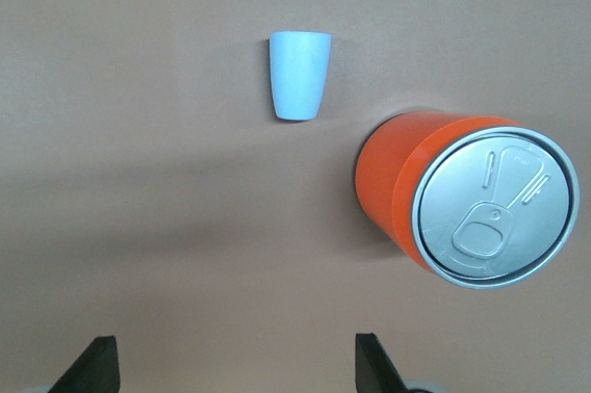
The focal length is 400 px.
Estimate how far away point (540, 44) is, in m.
0.55
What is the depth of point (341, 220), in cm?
60.6
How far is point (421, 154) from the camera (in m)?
0.41
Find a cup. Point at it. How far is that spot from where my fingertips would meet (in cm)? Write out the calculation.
Where the fingertips would meet: pixel (237, 340), depth ≈ 16.4 cm
Cup: pixel (299, 52), depth ≈ 48.2 cm
Ahead = object depth - fingertip depth = 48.2 - 16.4 = 31.8 cm
Right of the fingertips ≈ 5.3 cm
Down from the fingertips ≈ -23.0 cm
Total distance = sqrt(ahead^2 + right^2 + down^2) = sqrt(31.8^2 + 5.3^2 + (-23.0)^2) = 39.6 cm
